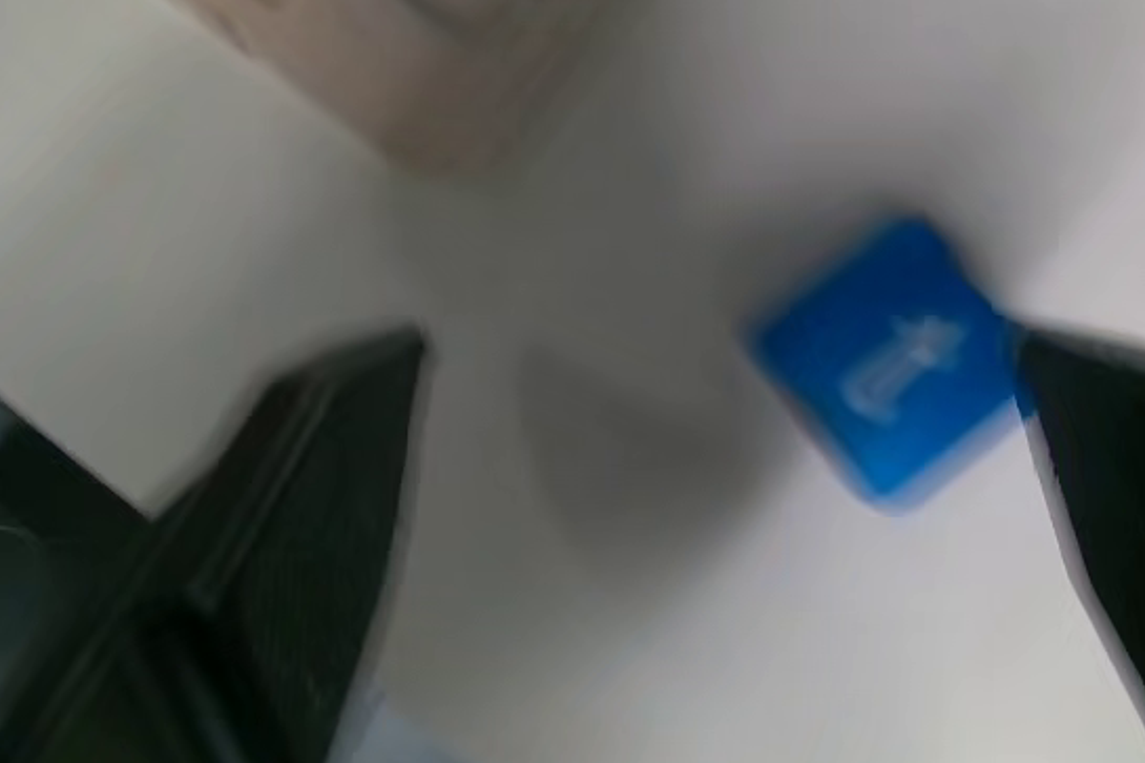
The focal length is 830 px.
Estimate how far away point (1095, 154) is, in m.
0.13
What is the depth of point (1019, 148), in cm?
12.6
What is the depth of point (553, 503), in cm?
12.1
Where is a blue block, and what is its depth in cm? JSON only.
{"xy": [891, 354], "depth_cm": 11.3}
